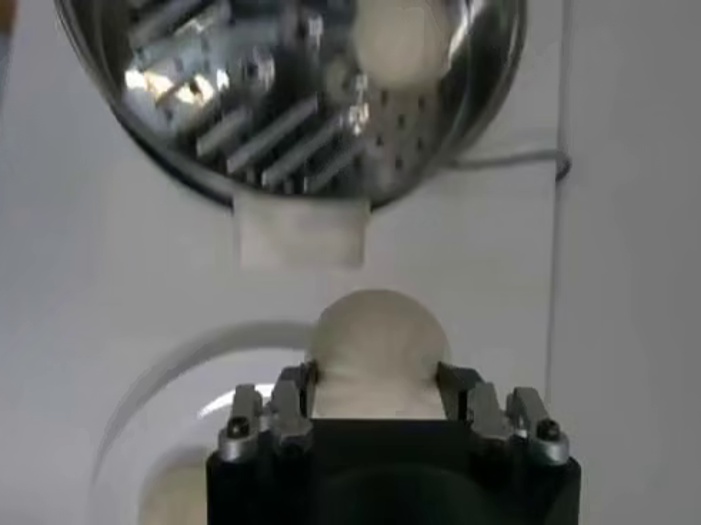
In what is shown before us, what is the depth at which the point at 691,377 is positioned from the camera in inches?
22.54

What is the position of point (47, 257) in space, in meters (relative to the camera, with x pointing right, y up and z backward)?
(-0.285, 0.005, -0.441)

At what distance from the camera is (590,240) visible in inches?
22.04

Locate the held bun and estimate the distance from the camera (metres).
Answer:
(376, 347), 0.217 metres

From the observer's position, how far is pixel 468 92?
0.359 metres

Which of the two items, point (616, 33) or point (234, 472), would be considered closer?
point (234, 472)

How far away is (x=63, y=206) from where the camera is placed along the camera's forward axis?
0.447 m

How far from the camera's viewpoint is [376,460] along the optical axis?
14.2 centimetres

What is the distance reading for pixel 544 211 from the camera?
55.1cm

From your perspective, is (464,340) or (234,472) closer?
(234,472)

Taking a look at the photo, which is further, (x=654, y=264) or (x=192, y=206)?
(x=654, y=264)

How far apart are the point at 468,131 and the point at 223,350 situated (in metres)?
0.308

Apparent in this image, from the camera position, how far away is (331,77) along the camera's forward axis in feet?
1.195

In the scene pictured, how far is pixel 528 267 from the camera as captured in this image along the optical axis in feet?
1.775

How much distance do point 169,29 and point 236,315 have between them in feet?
0.852

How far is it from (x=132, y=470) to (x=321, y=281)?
25.1cm

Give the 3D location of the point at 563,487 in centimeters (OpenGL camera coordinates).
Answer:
(6.2, -6.5, -13.3)

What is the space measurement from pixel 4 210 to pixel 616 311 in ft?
2.183
